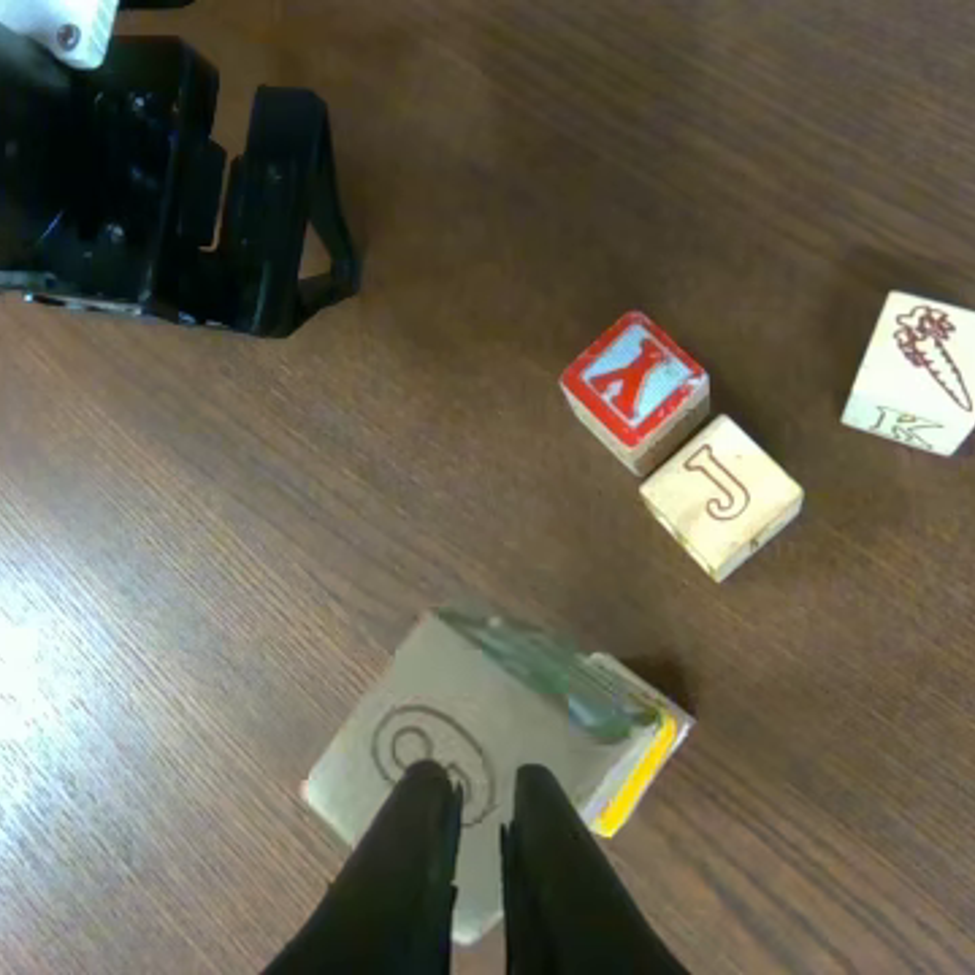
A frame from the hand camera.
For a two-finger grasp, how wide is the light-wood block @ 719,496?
Roughly 3.3cm
